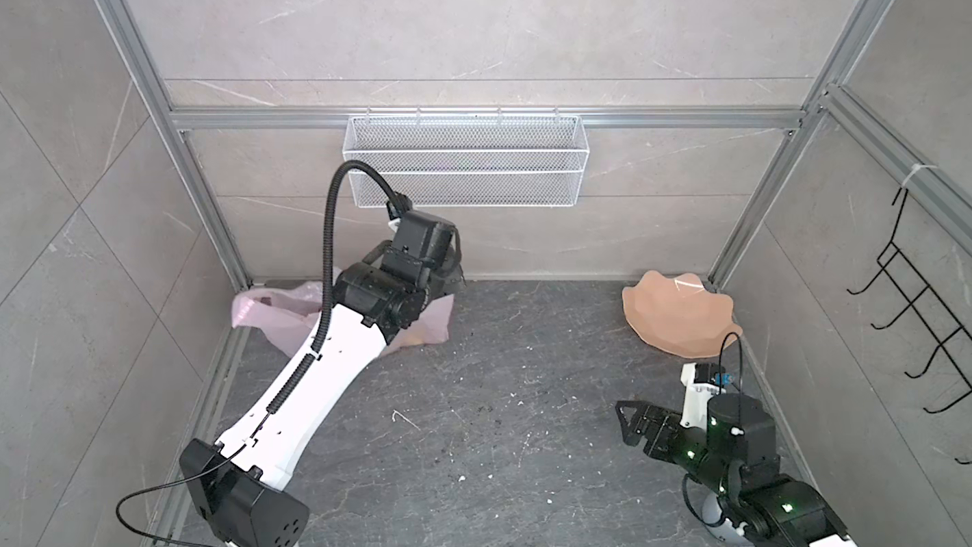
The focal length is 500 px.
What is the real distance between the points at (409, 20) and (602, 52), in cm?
32.9
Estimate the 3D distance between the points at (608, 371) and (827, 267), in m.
0.446
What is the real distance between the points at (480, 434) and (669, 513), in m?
0.360
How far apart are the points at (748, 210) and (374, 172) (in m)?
0.900
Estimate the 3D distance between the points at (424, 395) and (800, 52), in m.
0.919
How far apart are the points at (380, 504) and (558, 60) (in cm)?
83.7
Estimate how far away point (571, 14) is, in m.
0.810
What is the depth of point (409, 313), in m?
0.545
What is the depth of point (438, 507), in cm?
87.7
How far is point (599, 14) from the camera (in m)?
0.806
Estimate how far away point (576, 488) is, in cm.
90.4
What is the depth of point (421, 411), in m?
1.002
